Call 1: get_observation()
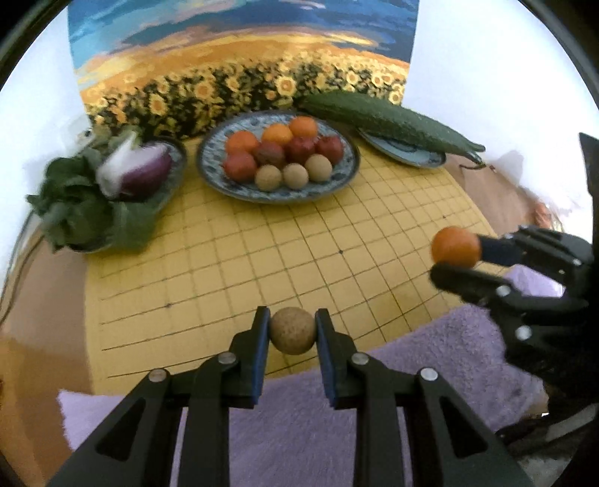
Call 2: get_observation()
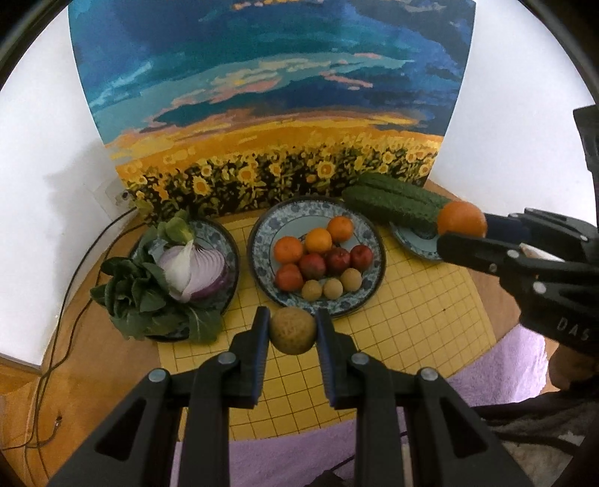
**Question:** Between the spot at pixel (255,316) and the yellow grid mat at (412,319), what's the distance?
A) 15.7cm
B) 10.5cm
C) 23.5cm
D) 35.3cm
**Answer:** C)

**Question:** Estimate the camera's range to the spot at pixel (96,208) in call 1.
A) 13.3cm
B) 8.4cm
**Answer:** A)

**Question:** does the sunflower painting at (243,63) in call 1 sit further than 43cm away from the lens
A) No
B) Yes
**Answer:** A)

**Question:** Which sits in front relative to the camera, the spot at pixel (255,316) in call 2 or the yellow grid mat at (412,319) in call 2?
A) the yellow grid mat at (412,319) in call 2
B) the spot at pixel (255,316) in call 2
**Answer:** B)

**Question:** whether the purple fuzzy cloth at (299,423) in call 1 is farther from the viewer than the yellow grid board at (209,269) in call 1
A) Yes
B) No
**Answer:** B)

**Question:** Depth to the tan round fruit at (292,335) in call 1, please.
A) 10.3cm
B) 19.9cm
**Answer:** A)

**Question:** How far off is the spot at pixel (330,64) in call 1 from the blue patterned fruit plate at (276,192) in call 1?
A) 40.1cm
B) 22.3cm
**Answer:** B)

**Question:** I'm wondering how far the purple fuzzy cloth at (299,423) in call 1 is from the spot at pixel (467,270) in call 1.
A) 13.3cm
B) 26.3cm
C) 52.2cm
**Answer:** A)

